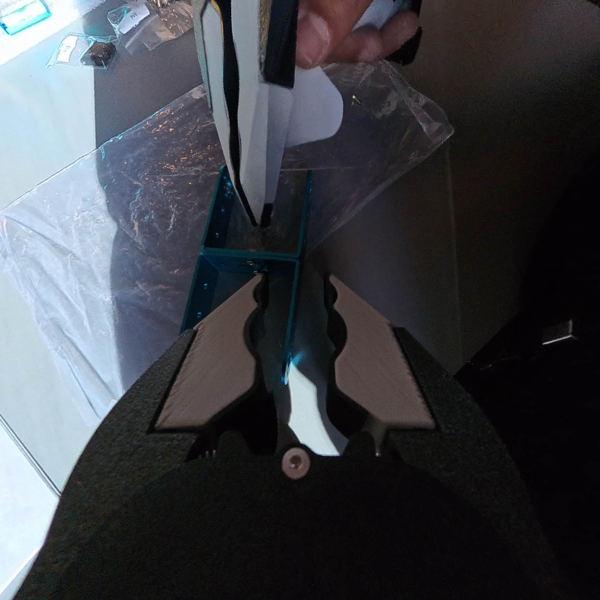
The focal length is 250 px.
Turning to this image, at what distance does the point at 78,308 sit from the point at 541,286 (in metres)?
0.28

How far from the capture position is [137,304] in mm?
159

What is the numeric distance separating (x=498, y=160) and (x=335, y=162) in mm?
111

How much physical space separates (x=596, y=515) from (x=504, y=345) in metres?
0.07

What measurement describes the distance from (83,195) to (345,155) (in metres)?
0.19

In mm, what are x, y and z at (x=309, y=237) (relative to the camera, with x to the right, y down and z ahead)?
(6, -41, 165)

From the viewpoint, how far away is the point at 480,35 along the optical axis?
0.671 feet

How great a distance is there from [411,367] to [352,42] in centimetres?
16.6

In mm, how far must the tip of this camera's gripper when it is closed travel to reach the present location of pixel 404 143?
127

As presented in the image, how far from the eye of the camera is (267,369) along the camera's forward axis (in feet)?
0.47

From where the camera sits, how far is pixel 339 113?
0.14 meters

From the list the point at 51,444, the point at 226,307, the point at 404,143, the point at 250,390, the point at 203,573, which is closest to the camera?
the point at 203,573

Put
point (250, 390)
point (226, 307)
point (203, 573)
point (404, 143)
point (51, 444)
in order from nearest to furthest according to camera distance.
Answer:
point (203, 573), point (250, 390), point (226, 307), point (51, 444), point (404, 143)

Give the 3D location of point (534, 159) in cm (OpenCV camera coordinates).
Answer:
(15.9, -9.5, 17.0)

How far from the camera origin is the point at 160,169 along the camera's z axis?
0.19 metres

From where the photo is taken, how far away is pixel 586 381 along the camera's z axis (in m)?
0.11

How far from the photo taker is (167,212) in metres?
0.18

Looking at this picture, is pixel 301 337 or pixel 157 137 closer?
pixel 301 337

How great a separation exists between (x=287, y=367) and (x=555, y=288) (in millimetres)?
158

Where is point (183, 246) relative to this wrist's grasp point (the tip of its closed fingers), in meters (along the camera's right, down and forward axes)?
(-0.078, -0.022, 0.016)

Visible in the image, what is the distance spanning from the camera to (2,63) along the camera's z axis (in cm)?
22.9

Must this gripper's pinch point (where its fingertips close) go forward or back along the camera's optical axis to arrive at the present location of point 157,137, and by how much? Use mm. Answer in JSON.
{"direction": "forward", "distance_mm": 43}

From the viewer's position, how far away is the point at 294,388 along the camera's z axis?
0.14 metres

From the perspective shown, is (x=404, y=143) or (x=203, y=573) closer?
(x=203, y=573)

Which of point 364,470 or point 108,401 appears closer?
point 364,470

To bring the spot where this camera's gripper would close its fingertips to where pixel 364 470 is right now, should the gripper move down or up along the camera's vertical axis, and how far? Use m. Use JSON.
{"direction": "down", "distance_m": 0.049}

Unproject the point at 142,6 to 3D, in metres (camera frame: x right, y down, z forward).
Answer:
(-0.149, -0.278, 0.238)
